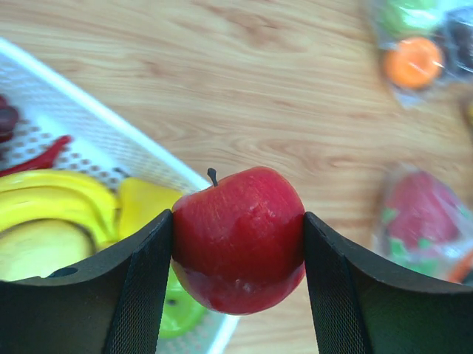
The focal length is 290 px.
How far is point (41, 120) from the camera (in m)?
0.30
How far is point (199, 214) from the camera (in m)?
0.13
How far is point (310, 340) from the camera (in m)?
0.39
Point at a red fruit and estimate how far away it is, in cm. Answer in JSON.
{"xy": [239, 254], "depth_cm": 11.9}
